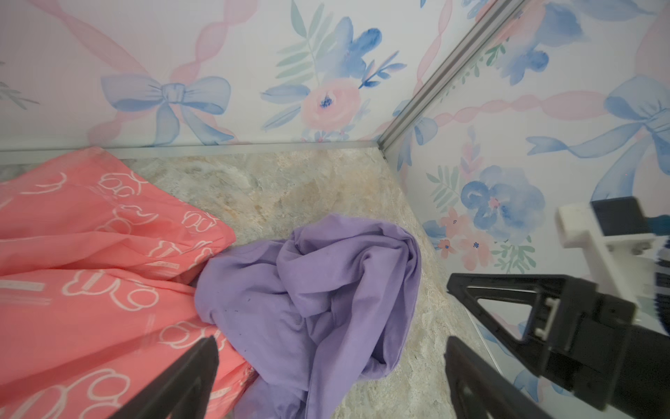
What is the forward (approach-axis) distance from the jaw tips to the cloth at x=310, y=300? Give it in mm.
160mm
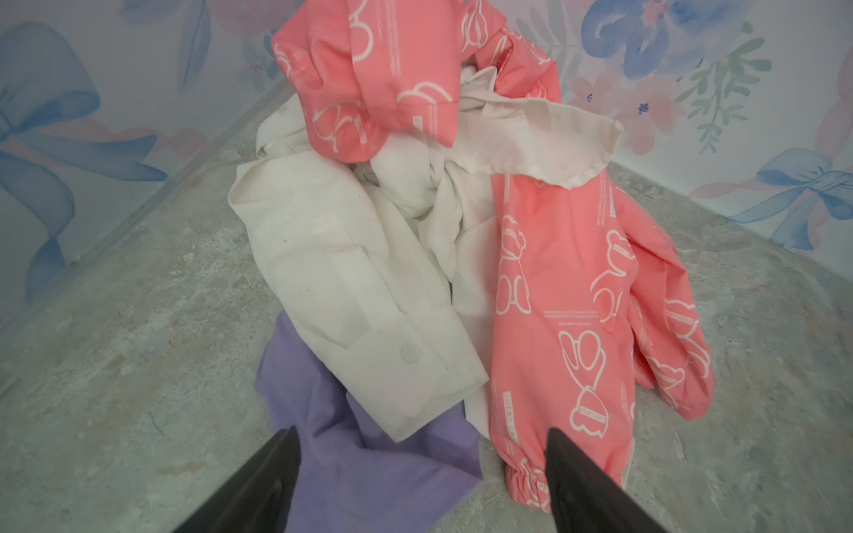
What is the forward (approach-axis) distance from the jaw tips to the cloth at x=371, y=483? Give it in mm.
41mm
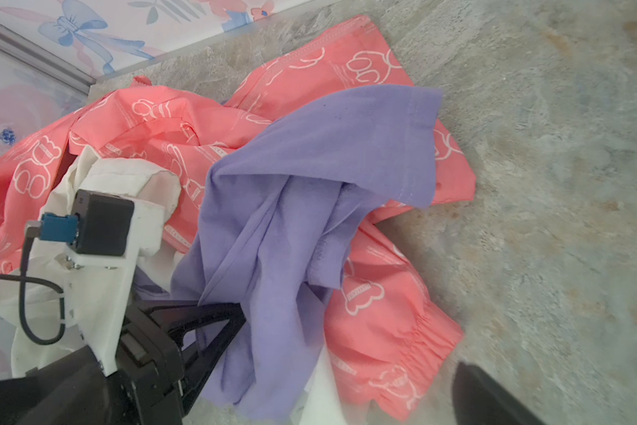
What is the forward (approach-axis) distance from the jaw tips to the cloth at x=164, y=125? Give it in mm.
285mm
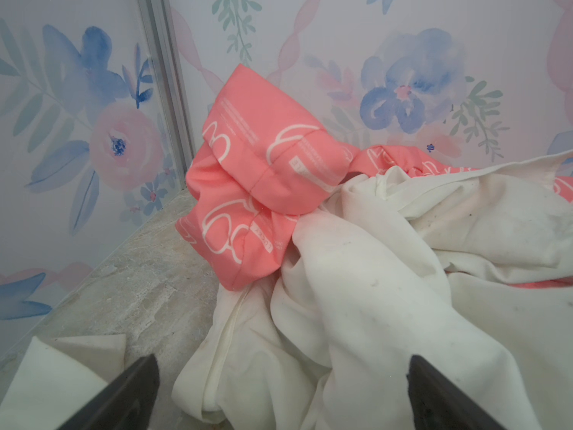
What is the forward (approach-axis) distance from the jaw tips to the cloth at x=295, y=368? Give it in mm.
38mm
